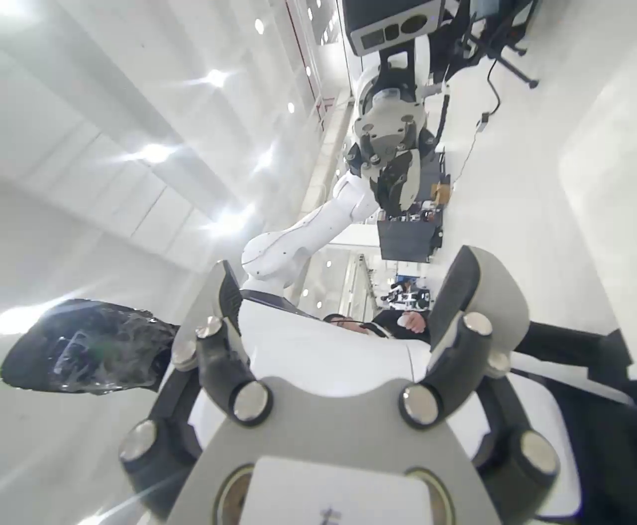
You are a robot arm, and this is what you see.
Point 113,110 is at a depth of 3.22 m.
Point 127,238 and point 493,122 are 5.49 m apart.
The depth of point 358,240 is 6.75 m.
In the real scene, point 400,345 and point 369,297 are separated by 7.46 m, point to point.
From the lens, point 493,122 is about 2.47 m away.
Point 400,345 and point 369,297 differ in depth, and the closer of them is point 400,345.
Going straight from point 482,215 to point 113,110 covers 5.27 m.
